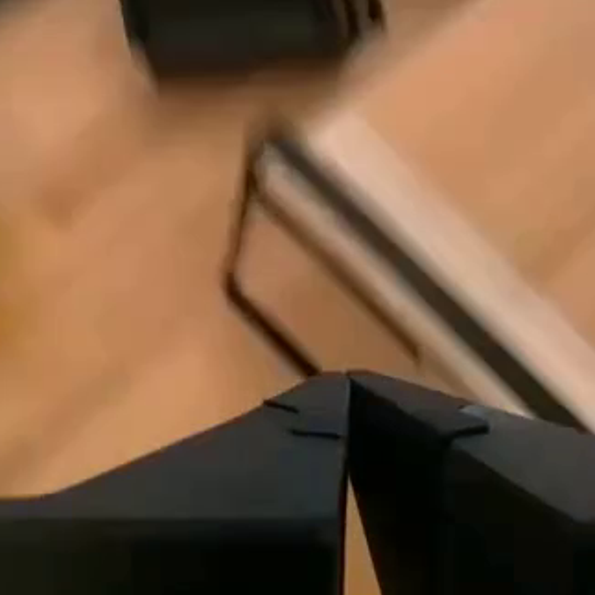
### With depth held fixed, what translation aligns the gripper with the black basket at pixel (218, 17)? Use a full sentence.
Relative to where the gripper currently aims, the black basket lies 0.054 meters to the left and 0.097 meters up.

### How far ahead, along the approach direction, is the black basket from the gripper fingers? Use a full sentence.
The black basket lies ahead of the gripper tips, along the gripper axis, by 0.329 meters.

